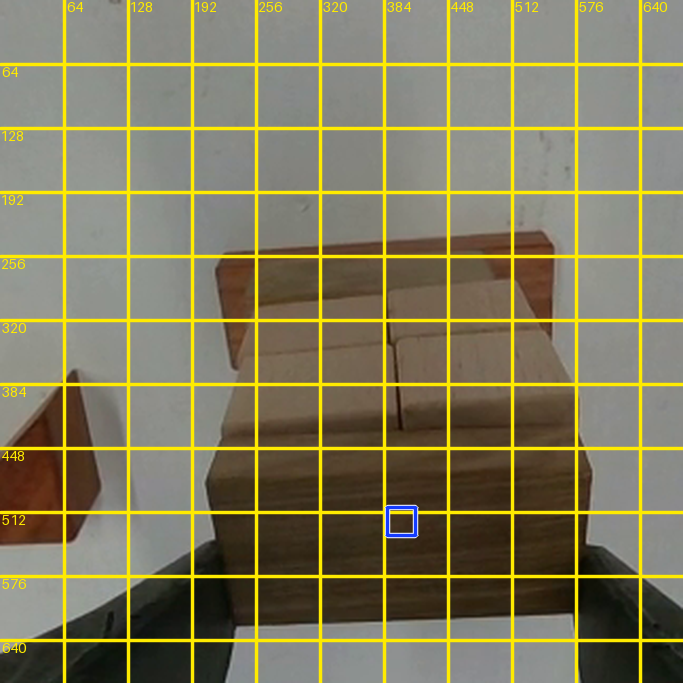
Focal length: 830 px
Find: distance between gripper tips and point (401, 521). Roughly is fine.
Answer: 2 centimeters.
